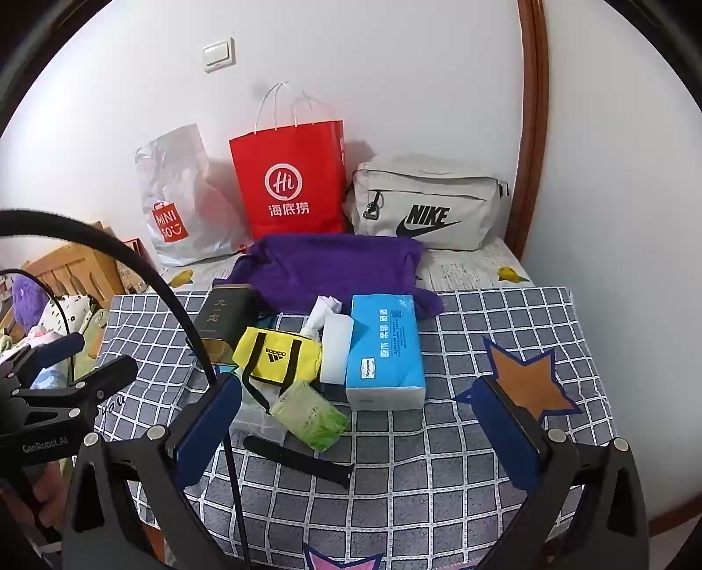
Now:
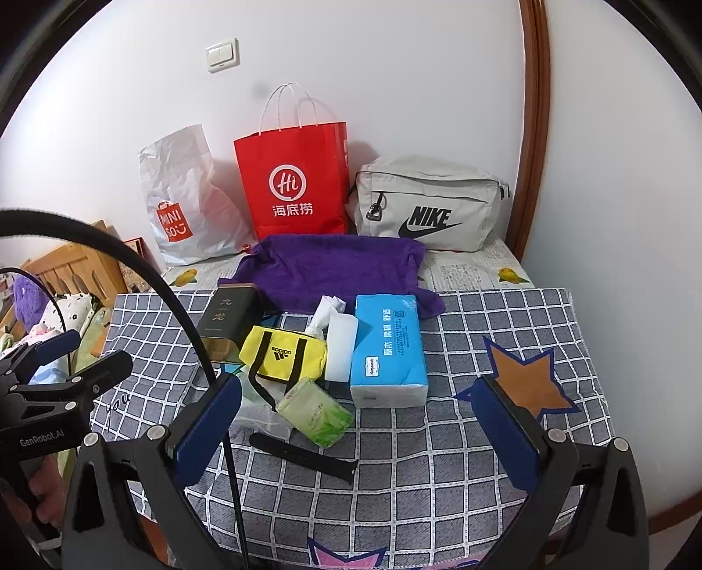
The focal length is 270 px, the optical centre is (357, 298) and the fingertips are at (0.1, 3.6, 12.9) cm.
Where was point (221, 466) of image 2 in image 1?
[215, 469]
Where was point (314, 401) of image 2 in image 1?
[309, 404]
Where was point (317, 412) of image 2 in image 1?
[311, 415]
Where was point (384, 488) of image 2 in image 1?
[380, 492]
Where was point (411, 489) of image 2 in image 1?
[409, 494]
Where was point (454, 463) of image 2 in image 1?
[453, 467]
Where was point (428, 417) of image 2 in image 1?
[426, 420]
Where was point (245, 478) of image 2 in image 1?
[239, 481]
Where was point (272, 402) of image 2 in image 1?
[266, 404]
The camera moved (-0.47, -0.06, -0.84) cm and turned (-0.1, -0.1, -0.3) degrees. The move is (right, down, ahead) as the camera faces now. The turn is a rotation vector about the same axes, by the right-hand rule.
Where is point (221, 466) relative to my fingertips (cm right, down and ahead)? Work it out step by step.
In image 1: (215, 469)
Lens distortion: too large to triangulate
Depth by eye ~ 25.0 cm
Right of the camera ~ -16.4 cm
Down from the camera ~ 20.3 cm
Offset = (right, down, depth) - fingertips = (-16.4, 20.3, 25.0) - (0.1, 3.6, 12.9) = (-16.5, 16.7, 12.1) cm
Would closing now pinch that exact spot? no
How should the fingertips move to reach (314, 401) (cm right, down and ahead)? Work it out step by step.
In image 1: (309, 404)
Lens distortion: small
Corrected for the turn = (309, 404) rotated by (0.1, 0.1, 0.3) degrees = (309, 403)
Shift in x = 309 - 314 = -5 px, too small to triangulate
Depth by eye ~ 27.0 cm
Right of the camera ~ -4.5 cm
Down from the camera ~ 11.0 cm
Offset = (right, down, depth) - fingertips = (-4.5, 11.0, 27.0) - (0.1, 3.6, 12.9) = (-4.6, 7.4, 14.1) cm
Would closing now pinch that exact spot? no
